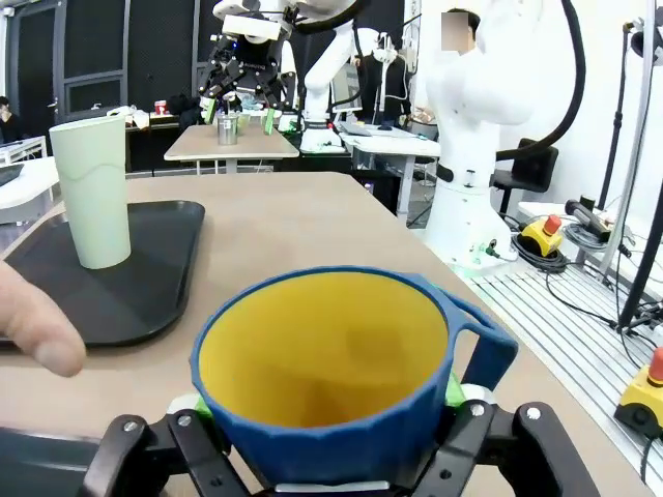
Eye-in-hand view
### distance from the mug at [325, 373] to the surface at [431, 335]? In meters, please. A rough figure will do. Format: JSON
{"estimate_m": 0.05}

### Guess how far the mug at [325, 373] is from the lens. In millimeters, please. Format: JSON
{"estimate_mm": 142}

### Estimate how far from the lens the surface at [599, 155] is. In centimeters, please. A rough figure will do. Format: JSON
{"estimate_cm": 206}

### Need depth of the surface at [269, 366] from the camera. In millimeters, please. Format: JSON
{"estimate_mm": 130}

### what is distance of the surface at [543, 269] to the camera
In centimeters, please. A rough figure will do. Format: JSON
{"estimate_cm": 75}

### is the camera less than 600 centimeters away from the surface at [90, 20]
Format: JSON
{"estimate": true}

